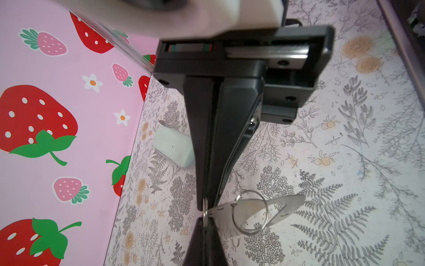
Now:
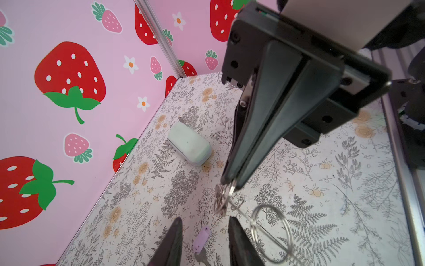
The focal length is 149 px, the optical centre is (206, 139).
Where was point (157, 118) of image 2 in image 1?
[141, 127]
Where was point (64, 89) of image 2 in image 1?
[30, 139]
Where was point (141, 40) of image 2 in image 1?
[94, 51]
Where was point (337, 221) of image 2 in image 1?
[357, 189]
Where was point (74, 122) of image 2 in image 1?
[56, 166]
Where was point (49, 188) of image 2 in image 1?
[58, 238]
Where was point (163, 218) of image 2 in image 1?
[173, 232]
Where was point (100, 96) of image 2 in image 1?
[72, 129]
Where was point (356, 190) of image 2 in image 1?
[373, 144]
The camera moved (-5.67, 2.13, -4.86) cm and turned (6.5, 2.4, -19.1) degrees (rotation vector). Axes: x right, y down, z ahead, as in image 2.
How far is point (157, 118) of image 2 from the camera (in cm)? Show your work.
Match in image 1: (141, 127)
Lens distortion: small
With the camera's turn undone = (141, 127) rotated by (-6.5, -2.4, 19.1) degrees = (139, 122)
Disparity in x = 139 - 157 = -18 px
Pixels from centre = 139 - 206 = -67 px
Depth = (focal length * move right - pixels from centre * move ahead) / disparity = (149 * (-5.67) - (-67) * (-4.86)) / (-18) = (-844.83 - 325.62) / (-18) = -1170.45 / (-18) = 65.0 cm
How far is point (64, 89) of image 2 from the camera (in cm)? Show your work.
Match in image 1: (30, 139)
Lens distortion: small
With the camera's turn undone = (30, 139) rotated by (-6.5, -2.4, 19.1) degrees = (25, 95)
Disparity in x = 25 - 64 = -39 px
Pixels from centre = 25 - 206 = -181 px
Depth = (focal length * move right - pixels from centre * move ahead) / disparity = (149 * (-5.67) - (-181) * (-4.86)) / (-39) = (-844.83 - 879.66) / (-39) = -1724.49 / (-39) = 44.2 cm
